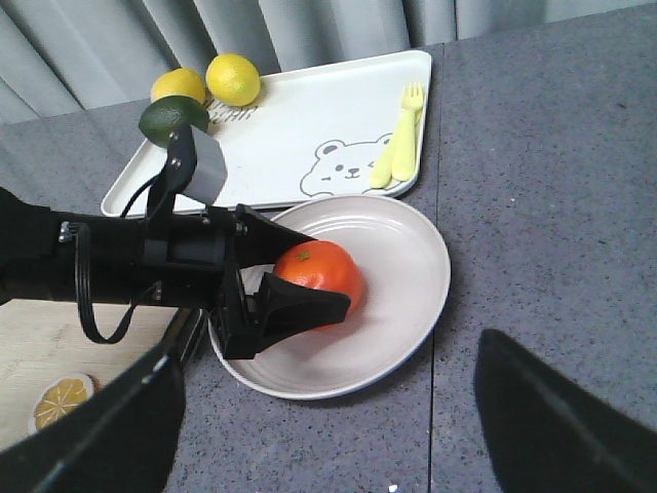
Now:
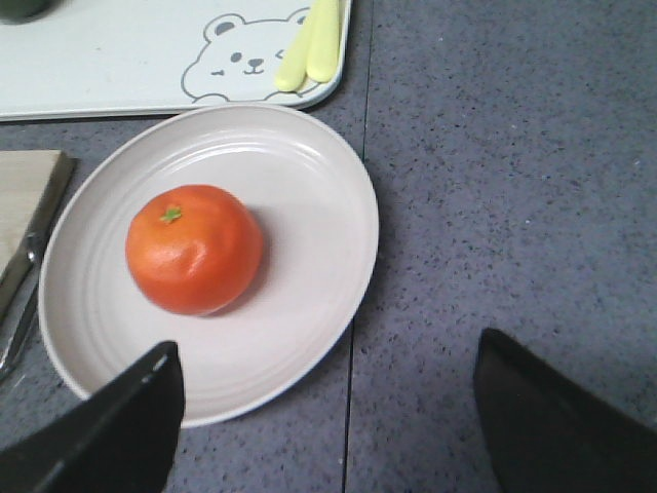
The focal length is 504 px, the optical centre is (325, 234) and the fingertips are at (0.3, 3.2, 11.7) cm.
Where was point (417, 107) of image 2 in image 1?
[476, 195]
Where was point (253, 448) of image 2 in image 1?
[360, 424]
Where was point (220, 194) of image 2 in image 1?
[335, 247]
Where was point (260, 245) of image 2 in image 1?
[361, 285]
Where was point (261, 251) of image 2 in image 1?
[362, 289]
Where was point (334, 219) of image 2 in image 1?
[416, 270]
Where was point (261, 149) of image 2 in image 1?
[361, 225]
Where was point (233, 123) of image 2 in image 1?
[342, 208]
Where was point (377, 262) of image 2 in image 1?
[450, 298]
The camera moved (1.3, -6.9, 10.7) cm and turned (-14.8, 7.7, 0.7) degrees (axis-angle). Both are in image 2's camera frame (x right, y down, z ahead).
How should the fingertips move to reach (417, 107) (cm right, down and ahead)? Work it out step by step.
In image 1: (476, 195)
Lens distortion: small
With the camera's turn undone = (476, 195) rotated by (14.8, -7.7, -0.7) degrees = (409, 60)
Parallax in y = 60 − 107 = -47 px
Pixels from centre = 60 − 234 = -174 px
Depth = (focal length × move down − pixels from centre × move ahead) / parallax = (504 × (-6.9) − (-174) × 10.7) / (-47) = (-3477.6 − (-1861.8)) / (-47) = -1615.8 / (-47) = 34.4 cm
Right of the camera = (x − centre x) × depth / focal length = (417 − 325) × 34.4 / 504 = 6.3 cm
Down from the camera = (y − centre y) × depth / focal length = (107 − 234) × 34.4 / 504 = -8.7 cm
From the fingertips = (right, down, depth) − fingertips = (6.3, -8.7, 34.4) − (0.3, 3.2, 11.7) = (6.0, -11.9, 22.7) cm
Between the fingers? no
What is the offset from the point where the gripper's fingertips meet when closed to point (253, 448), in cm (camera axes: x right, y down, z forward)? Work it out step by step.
In image 1: (360, 424)
Lens distortion: small
With the camera's turn undone = (360, 424) rotated by (14.8, -7.7, -0.7) degrees = (293, 285)
Parallax in y = 285 − 448 = -163 px
Pixels from centre = 285 − 234 = 51 px
Depth = (focal length × move down − pixels from centre × move ahead) / parallax = (504 × (-6.9) − 51 × 10.7) / (-163) = (-3477.6 − 545.7) / (-163) = -4023.3 / (-163) = 24.7 cm
Right of the camera = (x − centre x) × depth / focal length = (253 − 325) × 24.7 / 504 = -3.5 cm
Down from the camera = (y − centre y) × depth / focal length = (448 − 234) × 24.7 / 504 = 10.5 cm
From the fingertips = (right, down, depth) − fingertips = (-3.5, 10.5, 24.7) − (0.3, 3.2, 11.7) = (-3.8, 7.3, 13.0) cm
Between the fingers? no
